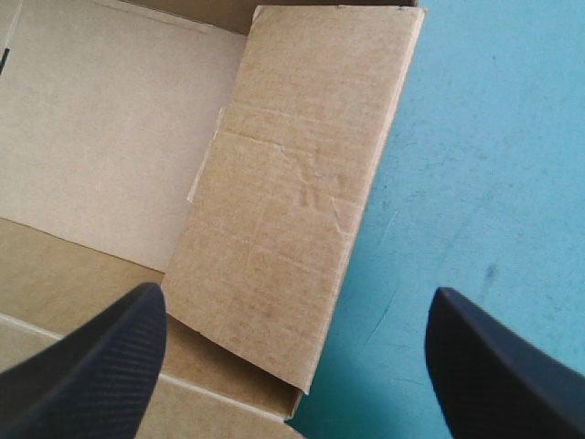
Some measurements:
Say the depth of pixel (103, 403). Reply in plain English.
The estimated depth of pixel (103, 403) from the camera is 0.087m.
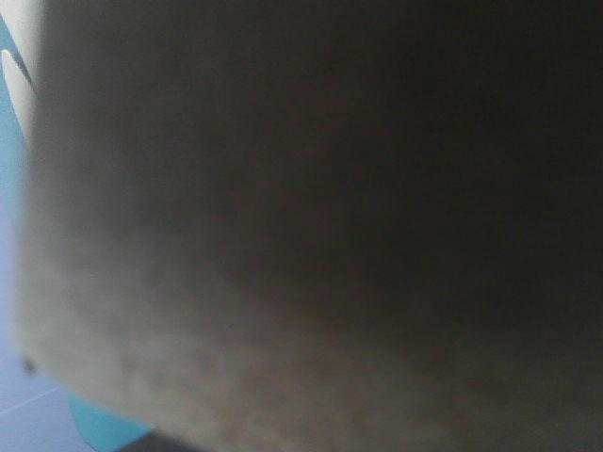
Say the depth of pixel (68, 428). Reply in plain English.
The estimated depth of pixel (68, 428) from the camera is 1.224m.
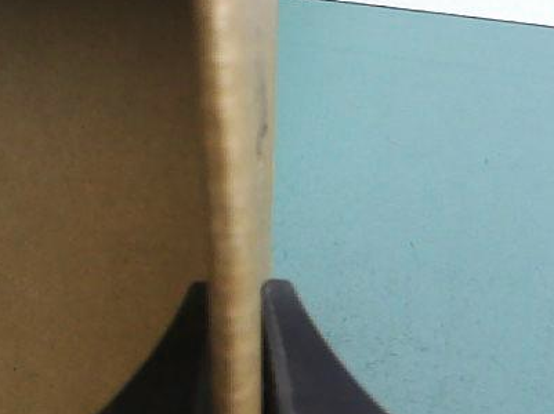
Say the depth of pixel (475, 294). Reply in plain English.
The estimated depth of pixel (475, 294) from the camera is 0.458m.
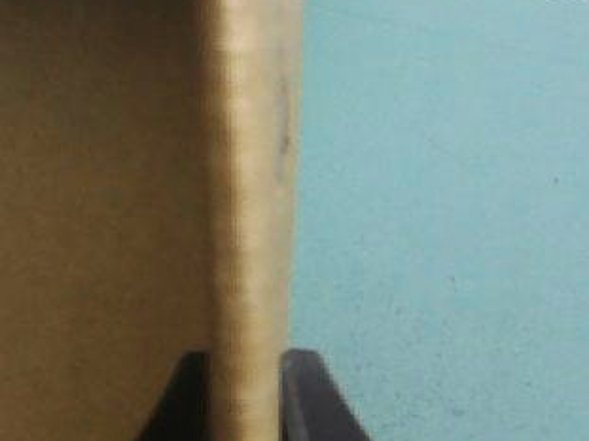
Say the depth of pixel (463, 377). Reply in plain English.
The estimated depth of pixel (463, 377) from the camera is 0.468m.
